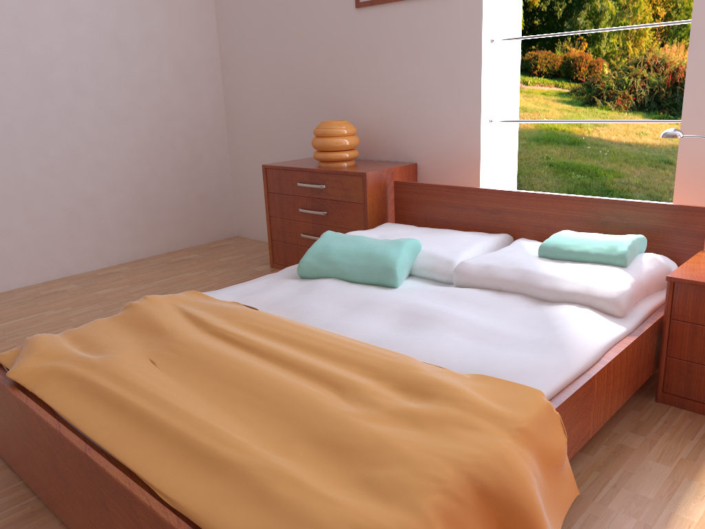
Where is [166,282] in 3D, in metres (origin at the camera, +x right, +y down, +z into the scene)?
(-1.06, 0.10, 3.49)

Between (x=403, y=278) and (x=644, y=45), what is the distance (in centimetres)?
313

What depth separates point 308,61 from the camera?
366cm

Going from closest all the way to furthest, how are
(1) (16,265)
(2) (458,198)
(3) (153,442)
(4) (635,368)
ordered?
(3) (153,442) → (4) (635,368) → (2) (458,198) → (1) (16,265)

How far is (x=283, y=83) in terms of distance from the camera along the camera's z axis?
3.86 meters

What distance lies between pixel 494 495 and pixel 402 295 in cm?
106

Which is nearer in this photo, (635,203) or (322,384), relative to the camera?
(322,384)

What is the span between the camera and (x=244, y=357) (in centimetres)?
162

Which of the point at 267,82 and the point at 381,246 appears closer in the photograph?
the point at 381,246

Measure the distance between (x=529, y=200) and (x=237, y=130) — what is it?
7.84 feet

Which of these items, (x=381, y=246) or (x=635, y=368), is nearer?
(x=635, y=368)

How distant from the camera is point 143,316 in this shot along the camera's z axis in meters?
1.96

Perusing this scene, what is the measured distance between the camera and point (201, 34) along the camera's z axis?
4.10m

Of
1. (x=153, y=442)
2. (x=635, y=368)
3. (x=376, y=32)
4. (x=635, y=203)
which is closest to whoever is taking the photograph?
(x=153, y=442)

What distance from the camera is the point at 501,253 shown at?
7.52 feet

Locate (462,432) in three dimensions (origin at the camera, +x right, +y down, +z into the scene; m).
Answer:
(0.22, 0.34, 1.23)

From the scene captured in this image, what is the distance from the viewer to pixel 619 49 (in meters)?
4.35

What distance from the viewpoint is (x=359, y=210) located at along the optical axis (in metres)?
3.09

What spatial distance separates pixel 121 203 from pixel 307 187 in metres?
1.35

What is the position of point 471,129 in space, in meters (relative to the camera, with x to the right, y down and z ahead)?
(0.59, -0.67, 3.01)

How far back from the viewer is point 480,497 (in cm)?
110

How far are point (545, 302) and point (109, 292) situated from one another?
2390 millimetres

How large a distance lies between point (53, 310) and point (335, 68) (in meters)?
2.02
